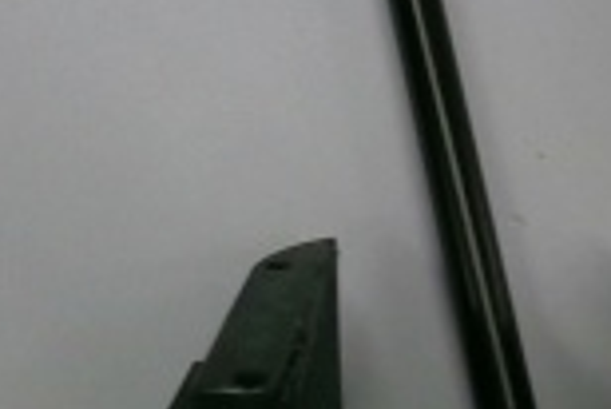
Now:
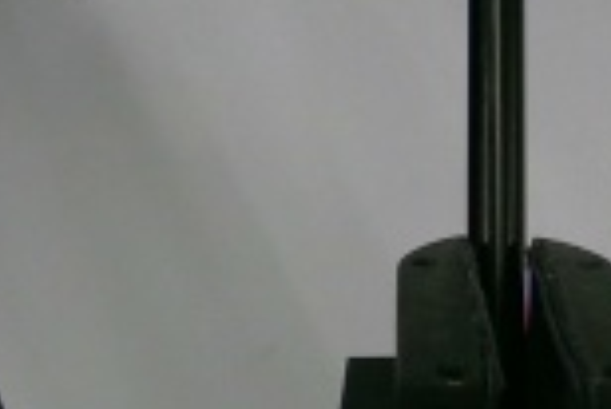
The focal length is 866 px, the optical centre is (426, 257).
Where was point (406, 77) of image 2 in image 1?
out of view
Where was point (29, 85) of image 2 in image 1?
out of view
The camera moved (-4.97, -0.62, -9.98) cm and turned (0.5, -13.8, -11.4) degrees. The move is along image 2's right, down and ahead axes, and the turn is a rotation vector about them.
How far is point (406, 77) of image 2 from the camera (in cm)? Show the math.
In image 1: out of view, so can't triangulate
Estimated depth ≈ 23.9 cm
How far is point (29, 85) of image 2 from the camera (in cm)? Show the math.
In image 1: out of view, so can't triangulate
Estimated depth ≈ 25.7 cm
